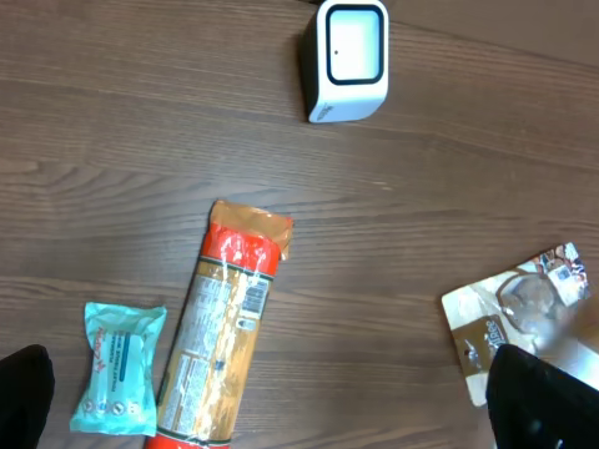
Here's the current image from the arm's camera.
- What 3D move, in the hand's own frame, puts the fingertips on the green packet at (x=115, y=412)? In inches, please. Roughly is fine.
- Left: 6 inches, then down: 11 inches, then forward: 8 inches
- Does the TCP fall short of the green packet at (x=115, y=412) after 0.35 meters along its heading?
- No
